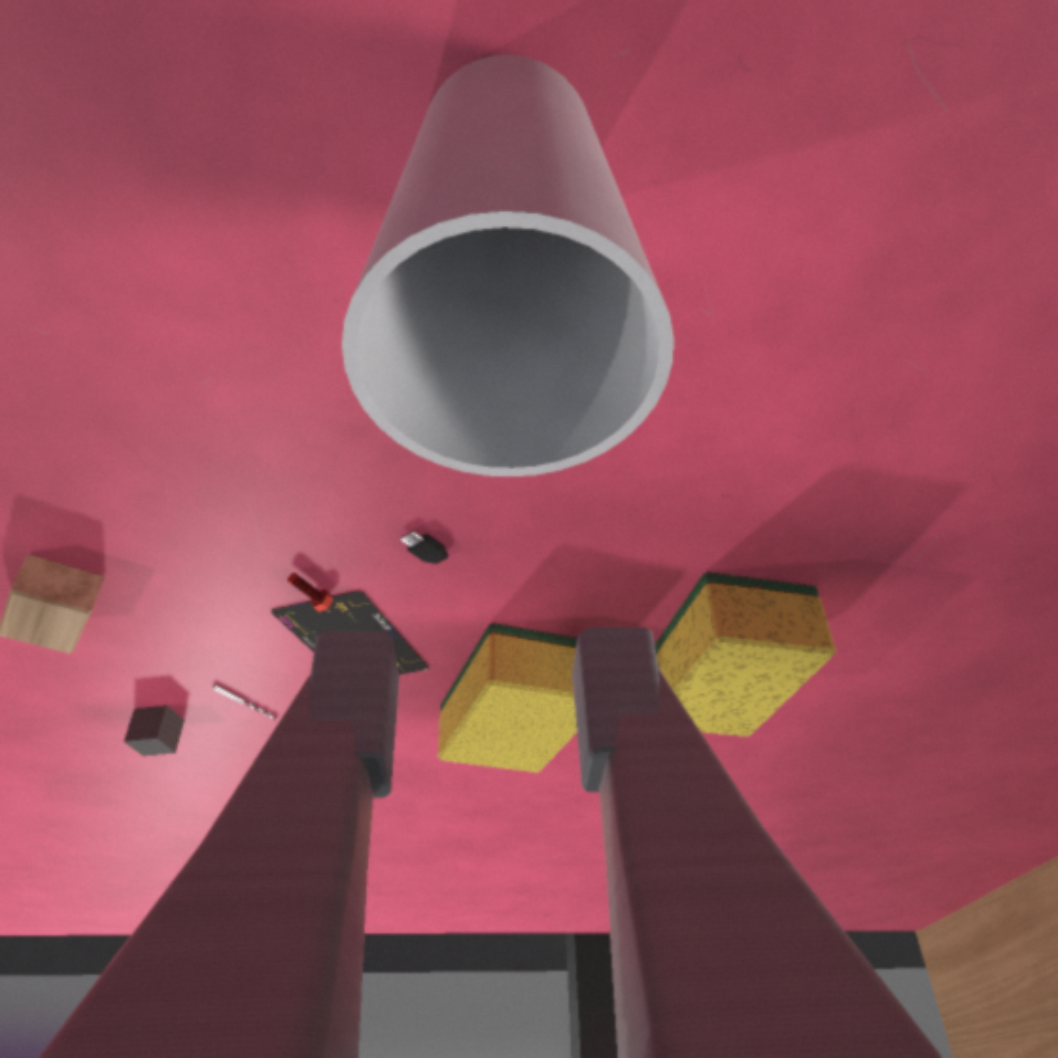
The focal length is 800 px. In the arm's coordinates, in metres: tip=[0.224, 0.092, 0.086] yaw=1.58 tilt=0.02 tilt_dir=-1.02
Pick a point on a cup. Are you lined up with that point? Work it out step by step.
Cup: at (507, 303)
Spot straight below the gripper: (495, 120)
Offset right in the image: about 0.005 m
Offset up in the image: about -0.035 m
Image right, in the arm's axes = (cos(yaw), sin(yaw)) = (cos(1.58), sin(1.58)) = (-0.009, 1.000)
Image up, in the arm's axes = (-sin(yaw), cos(yaw)) = (-1.000, -0.009)
Move = offset right * image right + offset up * image up = 0.005 * (-0.009, 1.000) + (-0.035) * (-1.000, -0.009) = (0.035, 0.005) m
Target = tip + move = (0.224, 0.092) + (0.035, 0.005) = (0.259, 0.097) m
Distance to move = sqrt(0.035^2 + 0.005^2) = 0.035 m
Lined up (within 0.02 m)? 0.035 >= 0.02, so no
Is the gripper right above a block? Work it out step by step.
Block: at (50, 603)
Spot straight below the gripper: (495, 120)
Offset right in the image: about -0.205 m
Offset up in the image: about -0.216 m
Image right, in the arm's axes = (cos(yaw), sin(yaw)) = (cos(1.58), sin(1.58)) = (-0.009, 1.000)
Image up, in the arm's axes = (-sin(yaw), cos(yaw)) = (-1.000, -0.009)
Move = offset right * image right + offset up * image up = -0.205 * (-0.009, 1.000) + (-0.216) * (-1.000, -0.009) = (0.218, -0.203) m
Target = tip + move = (0.224, 0.092) + (0.218, -0.203) = (0.442, -0.111) m
Distance to move = sqrt(0.218^2 + (-0.203)^2) = 0.298 m
Lined up (within 0.02 m)? 0.298 >= 0.02, so no
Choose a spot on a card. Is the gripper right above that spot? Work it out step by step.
Card: at (346, 616)
Spot straight below the gripper: (495, 120)
Offset right in the image: about -0.077 m
Offset up in the image: about -0.260 m
Image right, in the arm's axes = (cos(yaw), sin(yaw)) = (cos(1.58), sin(1.58)) = (-0.009, 1.000)
Image up, in the arm's axes = (-sin(yaw), cos(yaw)) = (-1.000, -0.009)
Move = offset right * image right + offset up * image up = -0.077 * (-0.009, 1.000) + (-0.260) * (-1.000, -0.009) = (0.261, -0.075) m
Target = tip + move = (0.224, 0.092) + (0.261, -0.075) = (0.485, 0.017) m
Distance to move = sqrt(0.261^2 + (-0.075)^2) = 0.272 m
Lined up (within 0.02 m)? 0.272 >= 0.02, so no
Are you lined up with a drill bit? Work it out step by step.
Drill bit: at (240, 699)
Spot straight below the gripper: (495, 120)
Offset right in the image: about -0.154 m
Offset up in the image: about -0.353 m
Image right, in the arm's axes = (cos(yaw), sin(yaw)) = (cos(1.58), sin(1.58)) = (-0.009, 1.000)
Image up, in the arm's axes = (-sin(yaw), cos(yaw)) = (-1.000, -0.009)
Move = offset right * image right + offset up * image up = -0.154 * (-0.009, 1.000) + (-0.353) * (-1.000, -0.009) = (0.354, -0.151) m
Target = tip + move = (0.224, 0.092) + (0.354, -0.151) = (0.578, -0.059) m
Distance to move = sqrt(0.354^2 + (-0.151)^2) = 0.385 m
Lined up (within 0.02 m)? 0.385 >= 0.02, so no
